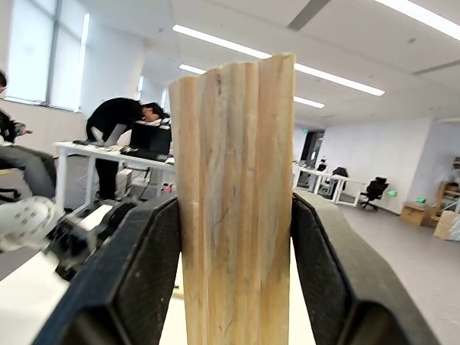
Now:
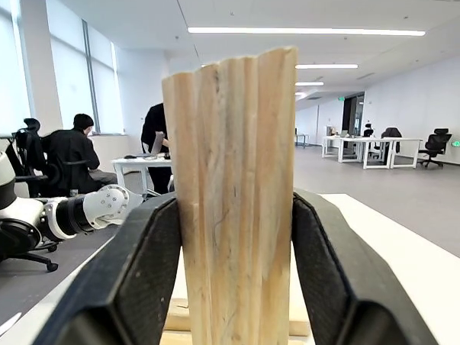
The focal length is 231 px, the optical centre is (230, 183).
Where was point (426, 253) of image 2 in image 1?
hidden
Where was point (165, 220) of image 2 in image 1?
on the gripper
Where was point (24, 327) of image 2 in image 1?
out of view
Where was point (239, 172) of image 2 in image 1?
moved
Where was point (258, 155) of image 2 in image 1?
moved
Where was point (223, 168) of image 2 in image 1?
moved
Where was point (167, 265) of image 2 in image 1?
on the gripper
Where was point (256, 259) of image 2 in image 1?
moved
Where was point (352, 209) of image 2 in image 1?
hidden
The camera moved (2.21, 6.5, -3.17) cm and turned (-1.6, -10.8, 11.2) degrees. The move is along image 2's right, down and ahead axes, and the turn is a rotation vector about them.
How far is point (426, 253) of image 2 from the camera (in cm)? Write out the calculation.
Same point in image 1: hidden, so can't triangulate
Estimated depth ≈ 42.1 cm
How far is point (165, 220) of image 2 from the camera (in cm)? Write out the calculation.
Same point in image 1: it moves with the camera, so can't triangulate
Estimated depth ≈ 7.7 cm
